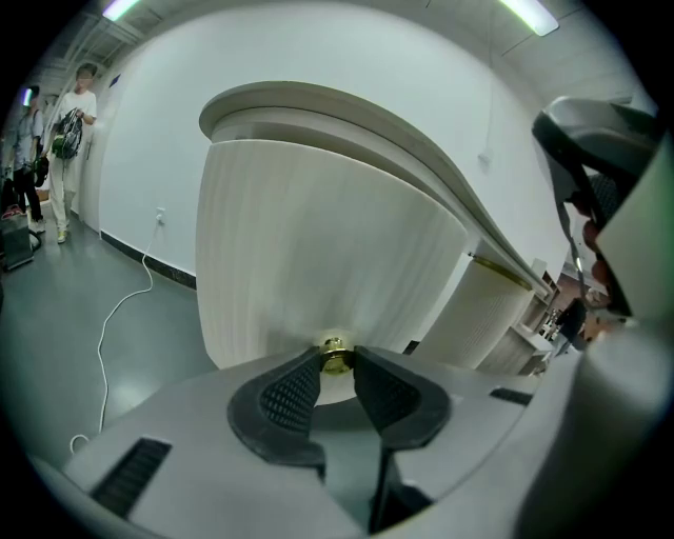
Please identify which of pixel (478, 286) and pixel (445, 161) is nearest the camera. Reply in plain English.
Comparing how far pixel (478, 286) and pixel (445, 161) are from the camera, the nearer is pixel (445, 161).
Please identify which of pixel (466, 342) and pixel (424, 146) is nearest the camera. Reply in plain English.
Comparing how far pixel (466, 342) and pixel (424, 146) are from the camera, the nearer is pixel (424, 146).
Please identify which of pixel (463, 332) and pixel (367, 124) is nearest the camera. Reply in plain English.
Comparing how far pixel (463, 332) and pixel (367, 124) are from the camera, the nearer is pixel (367, 124).
Pixel (476, 270) closer than 9 inches to the lens?
No
Now find how far pixel (463, 332) is from pixel (478, 286). [inches] Round it. Reply in plain English.
Measured in 3D, the distance from pixel (478, 286) to pixel (463, 332) is 7 inches.
what is distance between pixel (445, 161) and pixel (476, 270)
[inches] Round it. Reply in plain English.
A string stretched from pixel (445, 161) to pixel (476, 270) would measure 24 inches.
